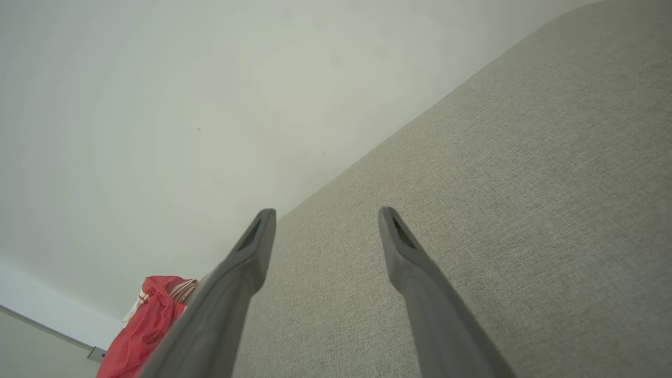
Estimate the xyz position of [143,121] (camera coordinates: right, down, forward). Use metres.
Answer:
(-0.471, -0.215, 0.613)

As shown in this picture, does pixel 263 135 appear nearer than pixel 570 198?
No

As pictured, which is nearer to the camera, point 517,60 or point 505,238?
point 505,238

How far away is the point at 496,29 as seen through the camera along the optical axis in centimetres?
49.7

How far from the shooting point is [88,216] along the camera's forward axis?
30.28 inches

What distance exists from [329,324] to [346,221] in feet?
0.429

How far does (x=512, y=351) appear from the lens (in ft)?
0.474

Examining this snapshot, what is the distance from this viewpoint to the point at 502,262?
0.175 meters

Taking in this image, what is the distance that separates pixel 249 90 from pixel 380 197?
0.437 metres

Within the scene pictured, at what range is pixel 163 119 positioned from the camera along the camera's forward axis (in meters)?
0.610

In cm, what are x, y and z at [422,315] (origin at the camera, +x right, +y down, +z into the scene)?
(2.3, 2.9, 7.0)

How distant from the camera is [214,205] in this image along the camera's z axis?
739 millimetres

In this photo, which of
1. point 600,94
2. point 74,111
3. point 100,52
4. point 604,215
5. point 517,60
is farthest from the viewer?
point 74,111

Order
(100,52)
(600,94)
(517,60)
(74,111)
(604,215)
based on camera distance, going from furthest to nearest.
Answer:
1. (74,111)
2. (100,52)
3. (517,60)
4. (600,94)
5. (604,215)

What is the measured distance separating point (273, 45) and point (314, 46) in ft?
0.278

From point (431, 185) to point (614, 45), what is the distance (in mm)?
225

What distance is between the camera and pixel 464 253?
0.197 metres

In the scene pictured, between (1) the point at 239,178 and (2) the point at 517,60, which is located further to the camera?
(1) the point at 239,178

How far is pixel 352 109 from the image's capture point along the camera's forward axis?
59.2 centimetres

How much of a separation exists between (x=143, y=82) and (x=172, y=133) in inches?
4.79

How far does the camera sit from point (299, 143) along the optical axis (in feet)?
2.086

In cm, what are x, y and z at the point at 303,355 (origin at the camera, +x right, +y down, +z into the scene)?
(-3.1, 13.7, 24.0)

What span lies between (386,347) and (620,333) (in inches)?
5.29
